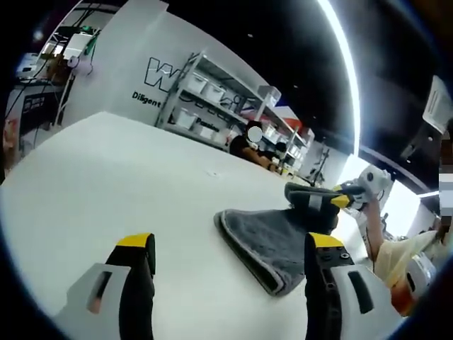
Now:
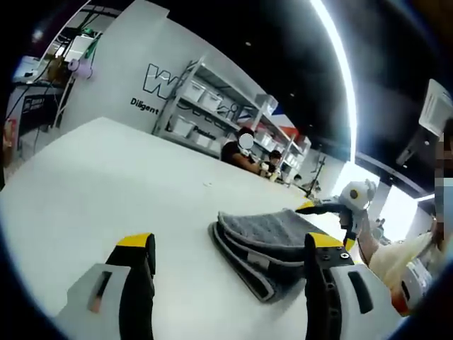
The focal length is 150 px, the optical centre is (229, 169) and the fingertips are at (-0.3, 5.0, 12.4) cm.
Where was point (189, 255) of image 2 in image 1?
[194, 248]
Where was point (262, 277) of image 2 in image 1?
[271, 269]
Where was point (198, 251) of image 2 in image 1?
[203, 246]
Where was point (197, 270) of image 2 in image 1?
[202, 264]
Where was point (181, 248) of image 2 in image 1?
[186, 241]
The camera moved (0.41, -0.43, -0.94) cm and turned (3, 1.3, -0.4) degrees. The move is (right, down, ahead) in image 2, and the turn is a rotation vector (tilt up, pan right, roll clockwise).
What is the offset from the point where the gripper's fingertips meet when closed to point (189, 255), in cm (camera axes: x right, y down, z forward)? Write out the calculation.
Match in image 1: (194, 248)
Lens distortion: too large to triangulate
Depth by eye ≈ 15.4 cm
Right of the camera ≈ -4.7 cm
Down from the camera ≈ 10.2 cm
Offset = (right, down, depth) − fingertips = (-4.7, 10.2, 15.4) − (-0.3, 5.0, 12.4) = (-4.4, 5.2, 3.0) cm
Is that point where the fingertips would close? no
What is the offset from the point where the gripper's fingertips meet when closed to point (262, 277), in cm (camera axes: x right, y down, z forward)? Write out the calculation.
Match in image 1: (271, 269)
Lens distortion: too large to triangulate
Depth by eye ≈ 13.4 cm
Right of the camera ≈ 3.7 cm
Down from the camera ≈ 12.0 cm
Offset = (right, down, depth) − fingertips = (3.7, 12.0, 13.4) − (-0.3, 5.0, 12.4) = (4.0, 7.0, 1.0) cm
Is that point where the fingertips would close? no
